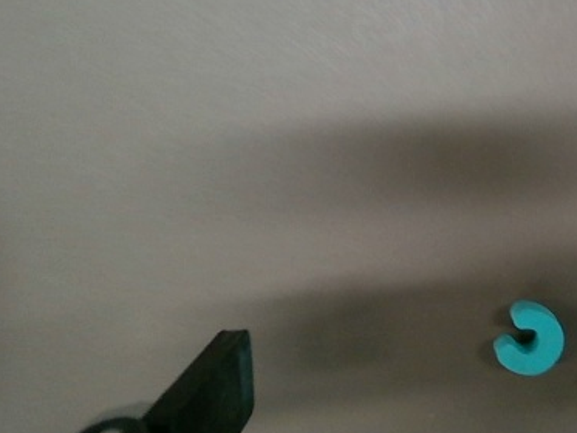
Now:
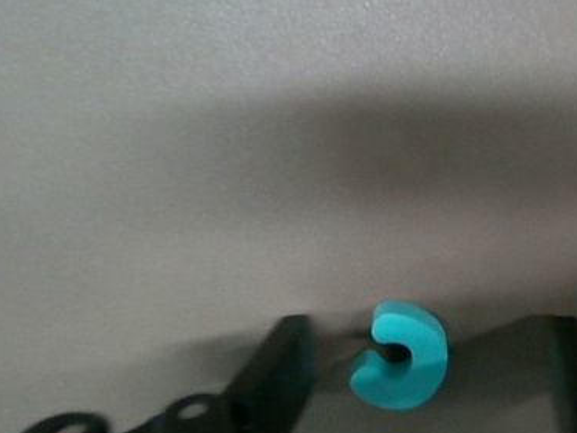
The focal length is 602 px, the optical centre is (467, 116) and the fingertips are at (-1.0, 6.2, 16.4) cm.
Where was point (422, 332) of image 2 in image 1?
[545, 321]
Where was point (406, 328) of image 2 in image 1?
[534, 318]
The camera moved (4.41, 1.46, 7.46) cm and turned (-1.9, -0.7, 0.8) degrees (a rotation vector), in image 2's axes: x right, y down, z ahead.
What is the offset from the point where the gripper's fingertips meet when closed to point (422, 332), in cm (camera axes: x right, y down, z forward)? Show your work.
In image 1: (545, 321)
Lens distortion: small
Corrected for the turn = (545, 321) rotated by (1.9, 0.7, -0.8) degrees = (554, 298)
Parallax in x = 554 - 422 = 132 px
Pixels from centre = 554 - 467 = 87 px
Depth = (focal length * move right - pixels from centre * move ahead) / parallax = (602 * 4.41 - 87 * 7.46) / 132 = (2654.82 - 649.02) / 132 = 2005.8 / 132 = 15.2 cm
Right of the camera = (x - centre x) * depth / focal length = (422 - 467) * 15.2 / 602 = -1.1 cm
Down from the camera = (y - centre y) * depth / focal length = (332 - 116) * 15.2 / 602 = 5.5 cm
Offset = (right, down, depth) - fingertips = (-1.1, 5.5, 15.2) - (-1.0, 6.2, 16.4) = (-0.1, -0.7, -1.2) cm
Would the fingertips close on that exact spot? yes
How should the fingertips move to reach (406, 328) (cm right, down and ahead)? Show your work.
In image 1: (534, 318)
Lens distortion: small
Corrected for the turn = (534, 318) rotated by (1.9, 0.7, -0.8) degrees = (543, 295)
Parallax in x = 543 - 406 = 137 px
Pixels from centre = 543 - 467 = 76 px
Depth = (focal length * move right - pixels from centre * move ahead) / parallax = (602 * 4.41 - 76 * 7.46) / 137 = (2654.82 - 566.96) / 137 = 2087.86 / 137 = 15.2 cm
Right of the camera = (x - centre x) * depth / focal length = (406 - 467) * 15.2 / 602 = -1.5 cm
Down from the camera = (y - centre y) * depth / focal length = (328 - 116) * 15.2 / 602 = 5.4 cm
Offset = (right, down, depth) - fingertips = (-1.5, 5.4, 15.2) - (-1.0, 6.2, 16.4) = (-0.5, -0.8, -1.2) cm
Would the fingertips close on that exact spot? yes
